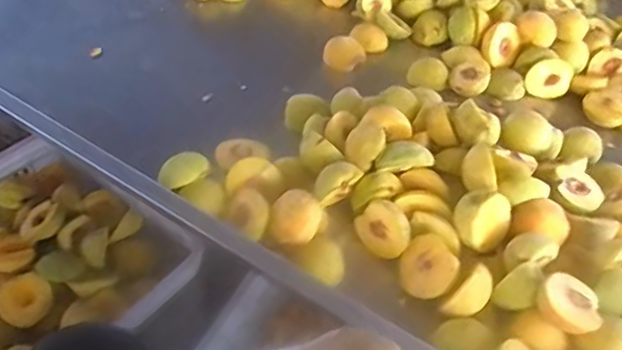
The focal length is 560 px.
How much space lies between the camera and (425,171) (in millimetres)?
619

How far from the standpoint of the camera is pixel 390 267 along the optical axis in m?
0.633

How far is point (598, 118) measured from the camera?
78.8 cm

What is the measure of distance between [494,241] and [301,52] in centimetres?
61.8

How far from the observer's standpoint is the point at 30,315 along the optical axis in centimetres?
72.5

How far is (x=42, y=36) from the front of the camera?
2.922 feet

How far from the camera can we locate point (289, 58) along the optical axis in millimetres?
1091

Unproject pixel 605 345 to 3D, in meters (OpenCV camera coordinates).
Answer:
(0.264, 0.153, 0.506)

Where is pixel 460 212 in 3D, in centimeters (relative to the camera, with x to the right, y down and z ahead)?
(15.2, 3.8, 57.3)

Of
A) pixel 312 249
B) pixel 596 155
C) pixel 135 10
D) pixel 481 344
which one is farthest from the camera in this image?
pixel 135 10

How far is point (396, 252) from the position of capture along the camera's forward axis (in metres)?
0.581

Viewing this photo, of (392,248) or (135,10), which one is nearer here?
(392,248)

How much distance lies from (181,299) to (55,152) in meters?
0.365

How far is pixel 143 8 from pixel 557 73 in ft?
2.285

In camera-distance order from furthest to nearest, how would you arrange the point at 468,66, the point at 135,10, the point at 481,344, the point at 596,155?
the point at 135,10
the point at 468,66
the point at 596,155
the point at 481,344

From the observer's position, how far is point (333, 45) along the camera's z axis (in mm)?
830

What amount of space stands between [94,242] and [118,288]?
0.073 metres

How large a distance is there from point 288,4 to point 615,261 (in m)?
0.687

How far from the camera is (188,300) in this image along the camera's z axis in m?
0.730

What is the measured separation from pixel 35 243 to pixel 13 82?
0.933 ft

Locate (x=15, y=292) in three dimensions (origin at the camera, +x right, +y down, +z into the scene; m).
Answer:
(-0.378, 0.150, 0.722)

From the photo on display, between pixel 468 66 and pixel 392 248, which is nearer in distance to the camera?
pixel 392 248

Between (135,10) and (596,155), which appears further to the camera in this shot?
(135,10)
